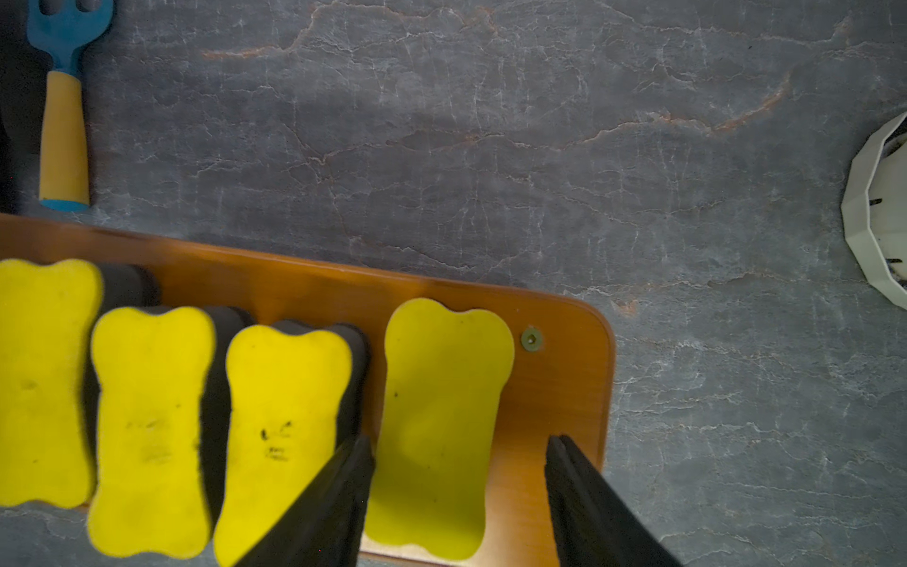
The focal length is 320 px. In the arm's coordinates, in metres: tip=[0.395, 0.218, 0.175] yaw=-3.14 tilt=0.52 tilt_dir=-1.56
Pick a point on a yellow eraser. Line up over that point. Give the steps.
Yellow eraser: at (441, 382)
Going straight down, the gripper lands at: (457, 457)
Error right in the picture ~ -0.004 m
Error up in the picture ~ 0.020 m
Picture right, in the arm's axes = (cos(yaw), sin(yaw)) = (cos(-3.14), sin(-3.14)) = (-1.000, -0.002)
Picture up, in the arm's axes = (-sin(yaw), cos(yaw)) = (0.002, -1.000)
Move = error right * picture right + error up * picture up = -0.004 * (-1.000, -0.002) + 0.020 * (0.002, -1.000) = (0.004, -0.020) m
Target = tip + move = (0.395, 0.218) + (0.004, -0.020) = (0.399, 0.198) m
Length of the move = sqrt(0.004**2 + (-0.020)**2) = 0.02040 m
Lined up already (within 0.02 m)? 0.02040 >= 0.02, so no
